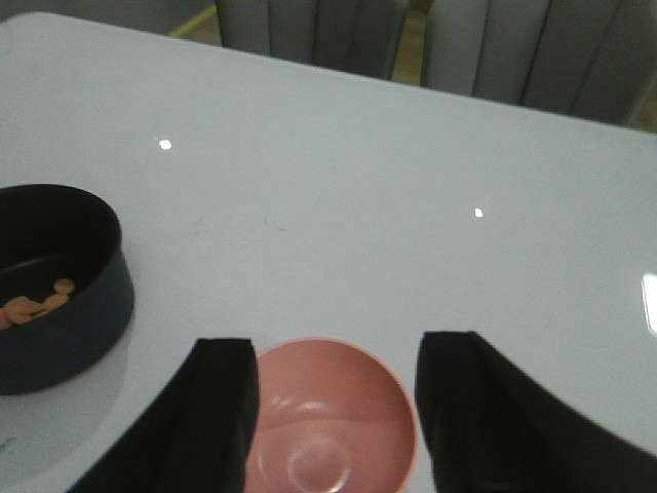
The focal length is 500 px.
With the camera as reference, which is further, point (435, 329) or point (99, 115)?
point (99, 115)

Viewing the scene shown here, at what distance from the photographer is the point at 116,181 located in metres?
0.620

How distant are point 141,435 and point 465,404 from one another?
5.7cm

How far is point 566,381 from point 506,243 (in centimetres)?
17.1

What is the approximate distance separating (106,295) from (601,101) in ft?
3.371

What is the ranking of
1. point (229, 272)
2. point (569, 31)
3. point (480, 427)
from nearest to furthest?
point (480, 427) → point (229, 272) → point (569, 31)

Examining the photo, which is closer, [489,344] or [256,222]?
[489,344]

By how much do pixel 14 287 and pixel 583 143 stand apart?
0.723 m

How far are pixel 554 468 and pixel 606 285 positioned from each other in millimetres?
521

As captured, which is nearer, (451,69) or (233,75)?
(233,75)

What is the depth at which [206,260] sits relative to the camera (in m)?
0.526

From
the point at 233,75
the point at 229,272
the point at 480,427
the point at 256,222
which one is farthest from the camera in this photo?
the point at 233,75

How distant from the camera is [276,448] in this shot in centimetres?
37.0

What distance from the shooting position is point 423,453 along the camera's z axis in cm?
37.9

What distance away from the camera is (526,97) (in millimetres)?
1162

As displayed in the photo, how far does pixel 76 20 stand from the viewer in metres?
0.976

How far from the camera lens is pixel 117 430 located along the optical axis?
15.29 inches

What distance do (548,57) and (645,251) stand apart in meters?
0.676

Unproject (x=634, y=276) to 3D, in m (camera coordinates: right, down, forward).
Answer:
(0.323, 0.044, 0.532)

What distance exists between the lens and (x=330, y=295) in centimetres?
49.6

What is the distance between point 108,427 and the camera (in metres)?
0.390

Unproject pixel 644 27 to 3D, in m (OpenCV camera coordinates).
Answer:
(0.595, -0.388, 0.950)

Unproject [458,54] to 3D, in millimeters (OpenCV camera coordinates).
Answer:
(288, -390, 1104)
